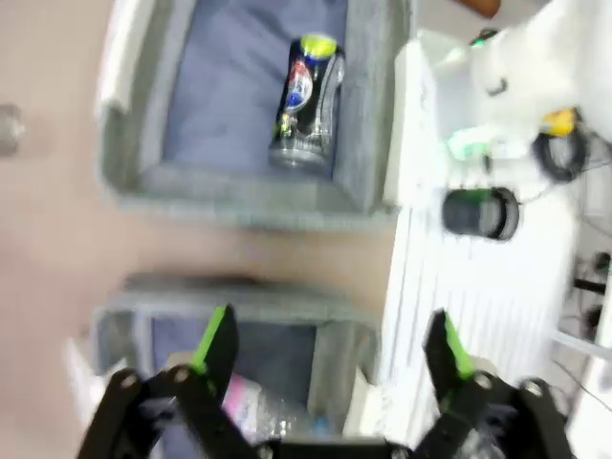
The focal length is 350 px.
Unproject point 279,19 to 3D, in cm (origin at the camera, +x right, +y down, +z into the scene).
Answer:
(-2.6, -21.5, 30.0)

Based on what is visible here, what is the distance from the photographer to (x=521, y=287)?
0.556 m

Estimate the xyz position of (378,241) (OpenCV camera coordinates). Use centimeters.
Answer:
(7.3, 0.7, 34.5)

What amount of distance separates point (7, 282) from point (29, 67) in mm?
241

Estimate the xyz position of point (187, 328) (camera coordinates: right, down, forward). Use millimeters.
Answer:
(-113, 90, 312)

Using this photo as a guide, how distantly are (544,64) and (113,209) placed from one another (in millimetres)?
449

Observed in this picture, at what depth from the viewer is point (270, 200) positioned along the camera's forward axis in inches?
11.72

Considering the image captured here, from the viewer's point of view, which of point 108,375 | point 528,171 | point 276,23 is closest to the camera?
point 108,375

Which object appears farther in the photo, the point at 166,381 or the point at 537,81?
the point at 537,81

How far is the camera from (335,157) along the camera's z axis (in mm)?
319

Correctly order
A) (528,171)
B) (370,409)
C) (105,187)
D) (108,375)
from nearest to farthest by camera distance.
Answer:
(105,187) → (108,375) → (370,409) → (528,171)

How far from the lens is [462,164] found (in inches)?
19.89

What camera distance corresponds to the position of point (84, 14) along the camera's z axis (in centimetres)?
26.9

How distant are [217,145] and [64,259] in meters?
0.196

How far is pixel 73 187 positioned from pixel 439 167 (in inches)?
19.20

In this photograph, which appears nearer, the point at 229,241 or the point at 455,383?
the point at 455,383

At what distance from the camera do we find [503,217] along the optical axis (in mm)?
439

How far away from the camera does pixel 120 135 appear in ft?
0.742

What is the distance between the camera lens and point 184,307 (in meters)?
0.221

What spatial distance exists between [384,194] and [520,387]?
0.643 ft

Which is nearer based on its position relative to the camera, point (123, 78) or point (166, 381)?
point (166, 381)

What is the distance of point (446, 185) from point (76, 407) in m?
0.594

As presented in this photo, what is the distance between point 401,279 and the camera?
1.674 feet
